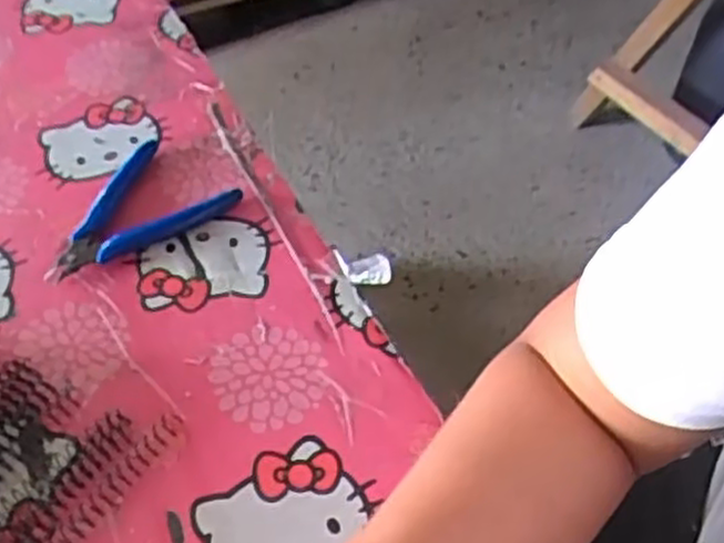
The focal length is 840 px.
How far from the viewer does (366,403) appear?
0.445 m

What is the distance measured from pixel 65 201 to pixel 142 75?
12.9cm

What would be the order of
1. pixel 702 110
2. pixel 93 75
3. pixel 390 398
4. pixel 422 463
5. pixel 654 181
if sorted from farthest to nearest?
pixel 654 181 > pixel 702 110 > pixel 93 75 > pixel 390 398 > pixel 422 463

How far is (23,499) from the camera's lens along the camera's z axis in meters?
0.410

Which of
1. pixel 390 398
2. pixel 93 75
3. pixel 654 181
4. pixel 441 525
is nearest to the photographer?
pixel 441 525

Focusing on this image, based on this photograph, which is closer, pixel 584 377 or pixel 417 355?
pixel 584 377

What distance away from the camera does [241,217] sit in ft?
1.762

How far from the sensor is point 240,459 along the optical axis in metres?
0.426

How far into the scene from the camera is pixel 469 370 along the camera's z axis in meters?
1.536

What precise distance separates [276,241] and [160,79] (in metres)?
0.189

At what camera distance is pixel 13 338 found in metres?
0.482

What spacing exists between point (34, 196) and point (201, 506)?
255 mm

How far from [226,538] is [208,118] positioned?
31.6cm

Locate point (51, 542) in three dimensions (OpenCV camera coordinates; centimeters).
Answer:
(-14.5, 12.7, 39.7)

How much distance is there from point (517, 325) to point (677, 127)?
46.0 centimetres

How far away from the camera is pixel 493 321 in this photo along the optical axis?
5.163 feet

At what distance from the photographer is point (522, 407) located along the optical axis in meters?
0.367

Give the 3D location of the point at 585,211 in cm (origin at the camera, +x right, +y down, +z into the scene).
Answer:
(45.7, -12.3, 171.4)

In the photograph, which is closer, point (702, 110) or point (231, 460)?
point (231, 460)

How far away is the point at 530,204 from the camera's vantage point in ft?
5.678

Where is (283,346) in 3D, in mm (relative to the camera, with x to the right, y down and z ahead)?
(-44, 42, 473)

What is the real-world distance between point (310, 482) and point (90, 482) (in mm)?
107

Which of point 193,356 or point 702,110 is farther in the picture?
point 702,110
